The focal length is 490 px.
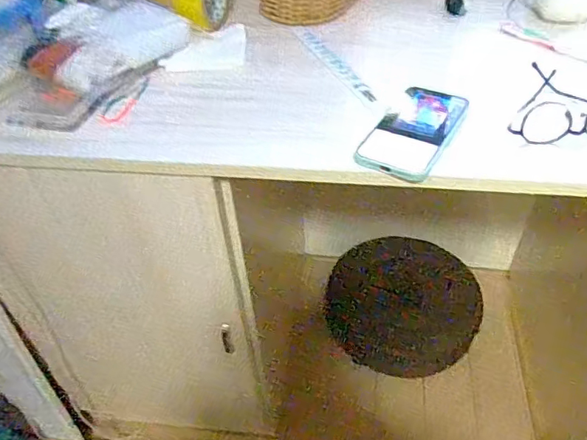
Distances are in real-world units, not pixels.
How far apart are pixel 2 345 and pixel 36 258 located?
0.605ft

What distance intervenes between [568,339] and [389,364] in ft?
1.54

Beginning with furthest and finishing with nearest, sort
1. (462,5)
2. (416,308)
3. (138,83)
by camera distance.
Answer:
(416,308) → (462,5) → (138,83)

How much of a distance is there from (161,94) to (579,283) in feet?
3.75

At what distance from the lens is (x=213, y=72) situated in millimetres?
709

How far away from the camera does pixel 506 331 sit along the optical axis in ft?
4.54

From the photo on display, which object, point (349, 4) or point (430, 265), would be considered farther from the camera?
point (430, 265)

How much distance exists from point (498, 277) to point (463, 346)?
0.28 m

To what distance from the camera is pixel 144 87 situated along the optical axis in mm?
667

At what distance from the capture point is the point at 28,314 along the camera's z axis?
2.915 feet

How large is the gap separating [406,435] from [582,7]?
3.292 ft

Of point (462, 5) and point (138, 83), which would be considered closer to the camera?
point (138, 83)

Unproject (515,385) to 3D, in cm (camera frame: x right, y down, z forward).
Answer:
(61.6, 46.0, 134.6)

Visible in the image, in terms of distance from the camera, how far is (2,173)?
0.67m

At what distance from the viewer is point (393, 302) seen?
133.2 centimetres

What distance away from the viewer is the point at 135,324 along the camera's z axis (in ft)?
3.52

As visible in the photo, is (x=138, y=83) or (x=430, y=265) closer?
(x=138, y=83)

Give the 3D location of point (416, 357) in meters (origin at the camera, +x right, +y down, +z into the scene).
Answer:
(0.324, 0.361, 1.276)

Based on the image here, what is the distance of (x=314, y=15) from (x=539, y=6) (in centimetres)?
35.4

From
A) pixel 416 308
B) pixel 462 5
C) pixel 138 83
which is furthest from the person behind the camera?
pixel 416 308

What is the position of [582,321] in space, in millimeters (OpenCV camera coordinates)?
(747, 262, 1248)

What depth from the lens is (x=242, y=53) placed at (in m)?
0.73

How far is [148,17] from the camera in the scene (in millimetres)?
746
